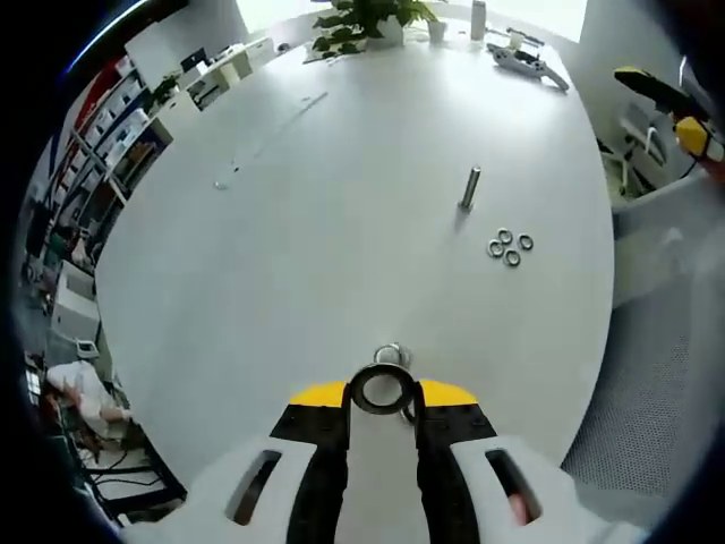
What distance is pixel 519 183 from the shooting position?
26.4 cm

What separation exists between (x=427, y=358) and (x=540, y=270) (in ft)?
0.52

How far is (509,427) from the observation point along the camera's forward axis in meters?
0.17

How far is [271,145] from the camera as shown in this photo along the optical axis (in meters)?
0.35

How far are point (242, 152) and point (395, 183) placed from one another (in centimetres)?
31.5

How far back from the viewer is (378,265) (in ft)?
0.80

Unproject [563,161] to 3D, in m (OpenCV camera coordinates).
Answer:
(0.305, -0.190, 0.276)

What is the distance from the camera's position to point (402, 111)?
340 mm

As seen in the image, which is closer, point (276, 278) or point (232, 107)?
point (276, 278)

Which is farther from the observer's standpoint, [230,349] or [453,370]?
[230,349]

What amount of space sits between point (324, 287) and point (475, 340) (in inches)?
6.20

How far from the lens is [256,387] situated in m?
0.21

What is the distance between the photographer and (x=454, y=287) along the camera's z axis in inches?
8.91

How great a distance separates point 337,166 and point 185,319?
30.4cm

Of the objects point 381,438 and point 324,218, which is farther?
point 324,218

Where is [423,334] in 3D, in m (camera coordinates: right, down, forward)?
(0.040, 0.054, 0.214)

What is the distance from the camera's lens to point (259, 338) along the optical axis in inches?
8.99

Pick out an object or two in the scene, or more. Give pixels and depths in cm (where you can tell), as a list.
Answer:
- dark ring washer (358,389)
- white table (318,248): 25.8 cm
- large threaded stud (389,355): 14.8 cm
